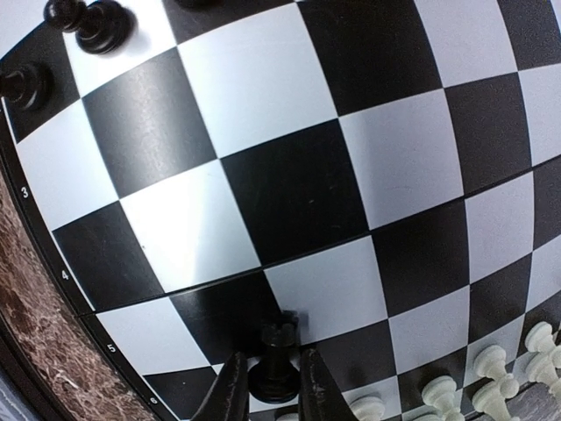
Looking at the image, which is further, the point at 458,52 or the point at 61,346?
the point at 61,346

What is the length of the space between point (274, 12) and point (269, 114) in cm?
2.6

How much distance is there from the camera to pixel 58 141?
7.2 centimetres

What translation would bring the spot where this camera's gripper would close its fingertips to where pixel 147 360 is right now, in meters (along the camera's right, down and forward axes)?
(-0.047, 0.003, 0.002)

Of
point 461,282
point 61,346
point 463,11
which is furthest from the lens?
point 61,346

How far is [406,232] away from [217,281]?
0.056m

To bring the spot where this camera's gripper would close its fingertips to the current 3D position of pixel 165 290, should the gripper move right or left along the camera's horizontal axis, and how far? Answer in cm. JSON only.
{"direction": "left", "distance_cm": 3.3}

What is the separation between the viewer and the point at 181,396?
4.00 inches

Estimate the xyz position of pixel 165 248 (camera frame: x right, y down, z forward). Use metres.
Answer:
(-0.031, 0.011, 0.082)

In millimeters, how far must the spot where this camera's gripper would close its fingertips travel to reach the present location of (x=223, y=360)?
17

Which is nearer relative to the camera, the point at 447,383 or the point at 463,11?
the point at 463,11

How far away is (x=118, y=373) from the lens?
9.9 centimetres

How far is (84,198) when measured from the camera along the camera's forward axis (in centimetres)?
7.7

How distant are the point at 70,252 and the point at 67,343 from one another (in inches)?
2.83

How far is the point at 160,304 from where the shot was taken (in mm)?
88

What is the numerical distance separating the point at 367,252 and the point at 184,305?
0.057m

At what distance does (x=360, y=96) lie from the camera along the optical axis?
2.71 inches

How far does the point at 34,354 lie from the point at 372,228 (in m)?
0.186

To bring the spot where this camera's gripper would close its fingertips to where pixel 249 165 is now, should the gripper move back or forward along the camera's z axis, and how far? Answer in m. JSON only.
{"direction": "back", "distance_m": 0.019}

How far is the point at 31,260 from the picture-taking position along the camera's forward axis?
0.336ft

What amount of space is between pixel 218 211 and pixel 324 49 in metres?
0.049

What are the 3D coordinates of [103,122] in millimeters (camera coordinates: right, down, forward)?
(-46, -24, 71)

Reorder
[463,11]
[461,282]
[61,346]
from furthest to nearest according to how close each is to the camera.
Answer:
[61,346] > [461,282] > [463,11]

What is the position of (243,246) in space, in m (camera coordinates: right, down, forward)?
(-0.008, 0.009, 0.081)

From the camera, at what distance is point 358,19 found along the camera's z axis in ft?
0.206

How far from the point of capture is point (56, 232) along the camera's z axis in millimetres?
81

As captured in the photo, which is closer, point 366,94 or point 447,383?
point 366,94
